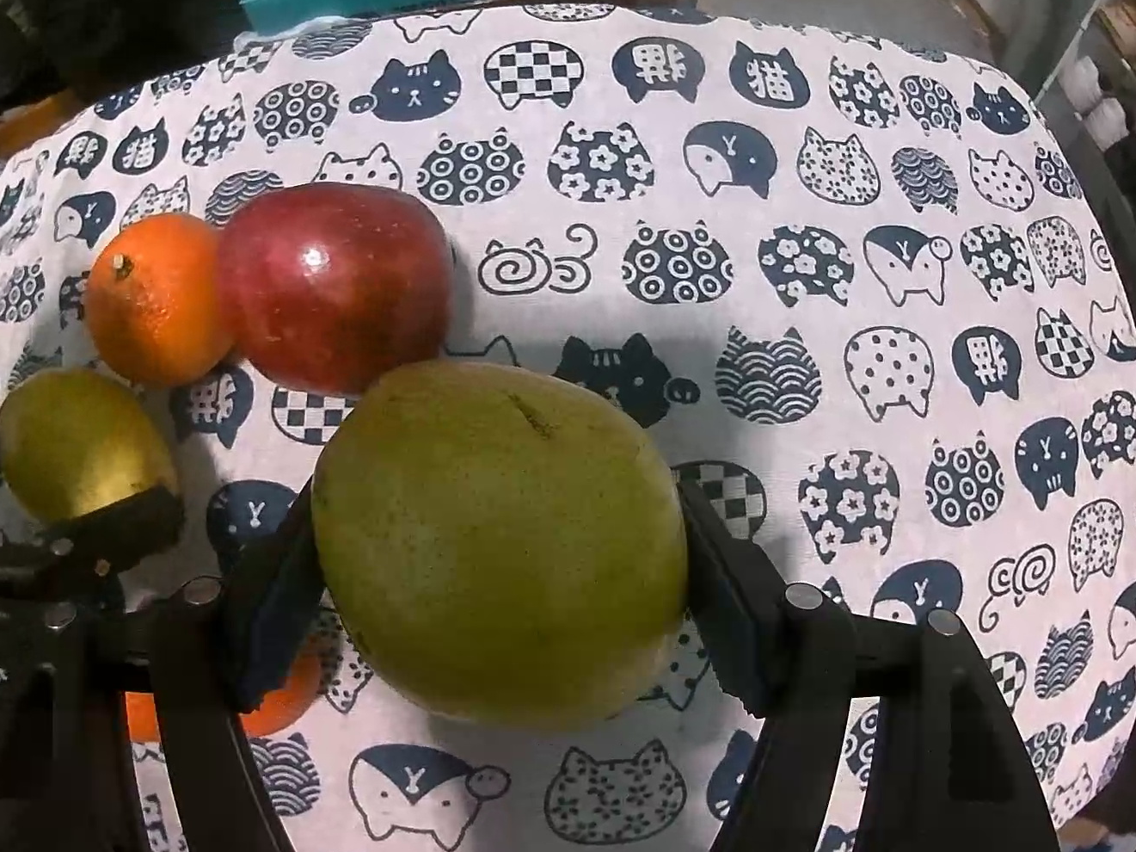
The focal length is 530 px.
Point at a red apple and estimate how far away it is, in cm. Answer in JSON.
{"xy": [336, 278], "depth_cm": 12.3}
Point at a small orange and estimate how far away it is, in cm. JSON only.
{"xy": [155, 325], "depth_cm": 14.3}
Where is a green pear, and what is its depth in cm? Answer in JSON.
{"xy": [504, 550], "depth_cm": 7.2}
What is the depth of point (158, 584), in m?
0.153
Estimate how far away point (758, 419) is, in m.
0.159
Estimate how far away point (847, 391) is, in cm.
15.7
